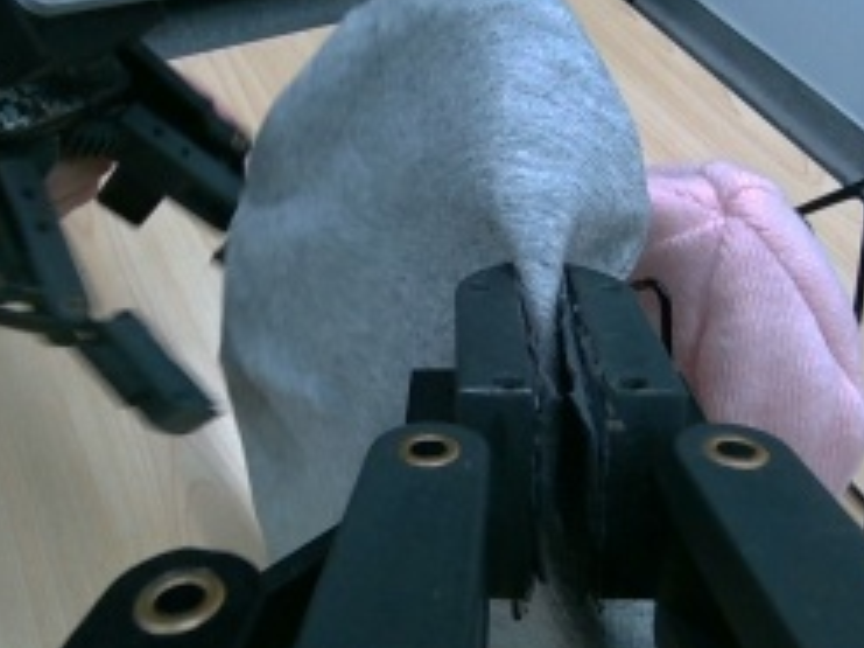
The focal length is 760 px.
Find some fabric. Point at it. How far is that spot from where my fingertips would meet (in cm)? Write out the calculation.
Where the fingertips would meet: pixel (534, 324), depth: about 11.2 cm
Fabric: pixel (767, 338), depth: about 21.8 cm
Forward = object depth - fingertip depth = 21.8 - 11.2 = 10.6 cm
Right of the fingertips: about 7.5 cm
Down from the fingertips: about 1.0 cm
Total distance = sqrt(forward^2 + right^2 + down^2) = sqrt(10.6^2 + 7.5^2 + 1.0^2) = 13.0 cm
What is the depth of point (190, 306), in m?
0.407
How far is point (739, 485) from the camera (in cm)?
6.4
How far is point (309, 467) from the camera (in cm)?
16.5
